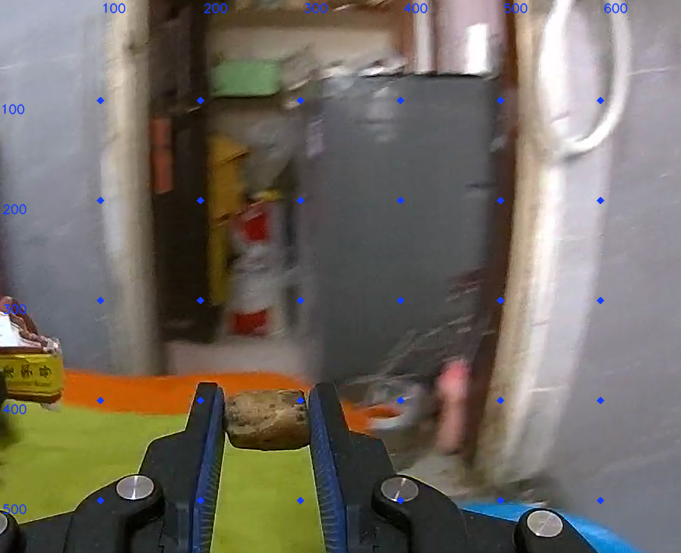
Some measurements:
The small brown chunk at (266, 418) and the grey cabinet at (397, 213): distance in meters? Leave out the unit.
1.055
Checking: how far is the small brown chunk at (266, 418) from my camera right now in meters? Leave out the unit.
0.115
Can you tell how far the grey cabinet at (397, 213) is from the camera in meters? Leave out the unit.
1.141
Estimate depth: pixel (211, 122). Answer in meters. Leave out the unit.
1.748
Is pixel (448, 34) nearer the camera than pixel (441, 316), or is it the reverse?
pixel (441, 316)
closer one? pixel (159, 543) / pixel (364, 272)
pixel (159, 543)
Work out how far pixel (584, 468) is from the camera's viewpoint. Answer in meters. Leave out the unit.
0.783
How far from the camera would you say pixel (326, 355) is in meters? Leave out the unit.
1.205
